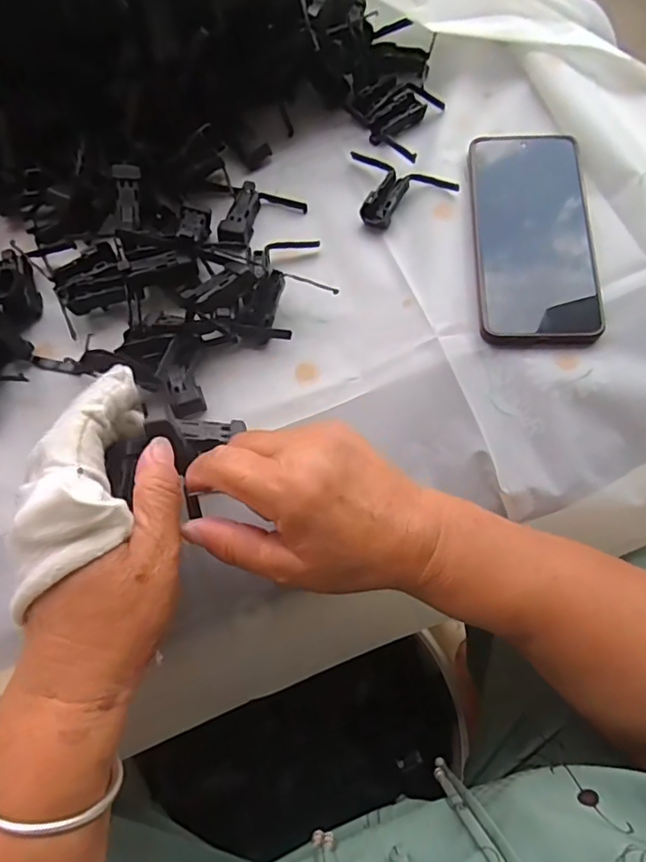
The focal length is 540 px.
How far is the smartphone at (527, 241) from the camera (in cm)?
37.0
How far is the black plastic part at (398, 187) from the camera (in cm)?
39.0
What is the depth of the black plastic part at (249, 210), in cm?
38.9
